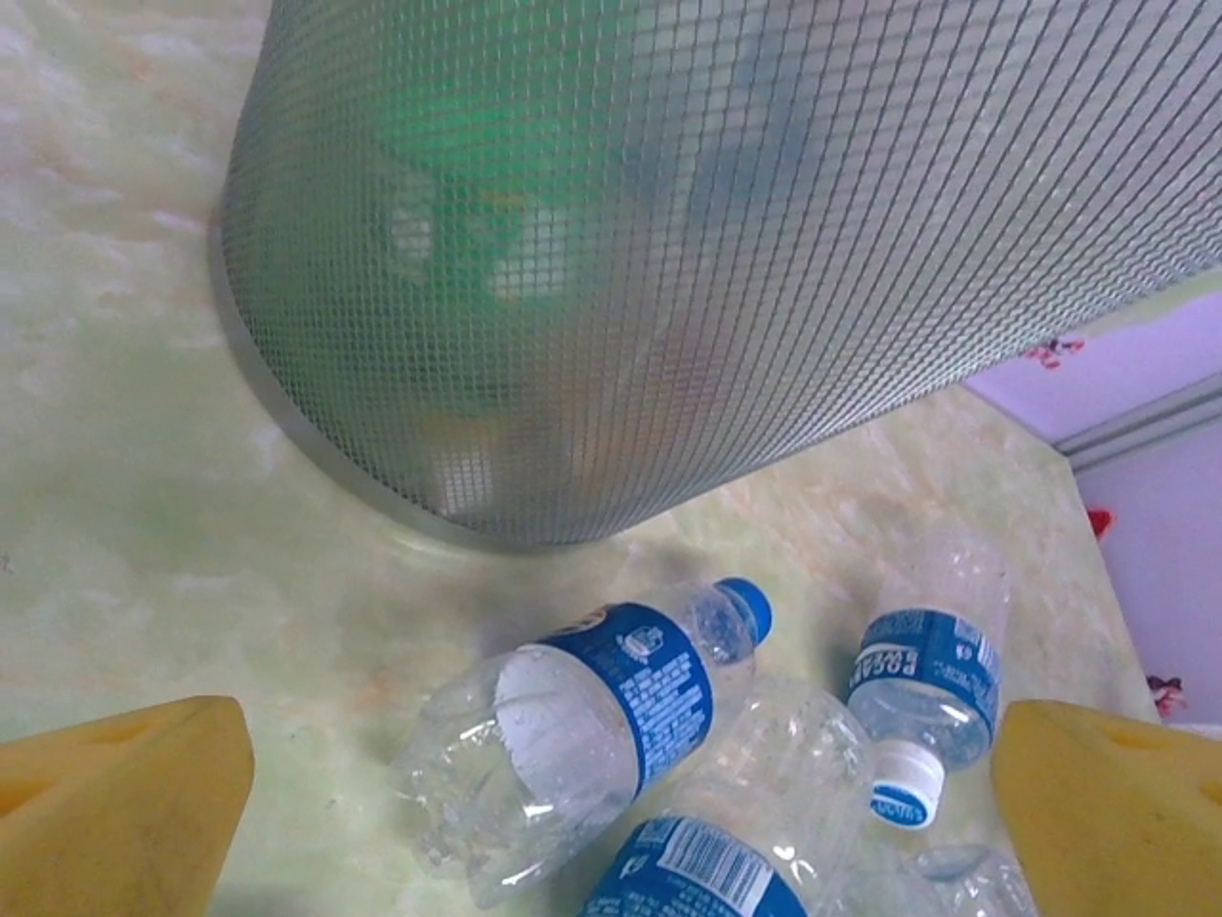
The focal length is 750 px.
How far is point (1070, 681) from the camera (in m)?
0.54
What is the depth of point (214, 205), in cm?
26.3
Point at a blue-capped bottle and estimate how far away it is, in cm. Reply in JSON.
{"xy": [541, 744], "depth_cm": 19.6}
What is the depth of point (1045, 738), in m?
0.08
